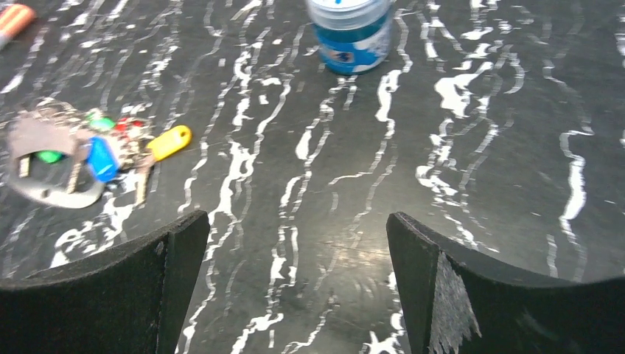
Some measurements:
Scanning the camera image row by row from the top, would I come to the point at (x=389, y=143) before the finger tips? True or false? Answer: true
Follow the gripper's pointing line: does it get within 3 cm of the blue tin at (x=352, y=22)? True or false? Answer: false
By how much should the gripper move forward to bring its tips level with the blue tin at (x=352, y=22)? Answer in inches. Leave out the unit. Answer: 6.1
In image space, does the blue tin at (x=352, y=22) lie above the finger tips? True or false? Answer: true
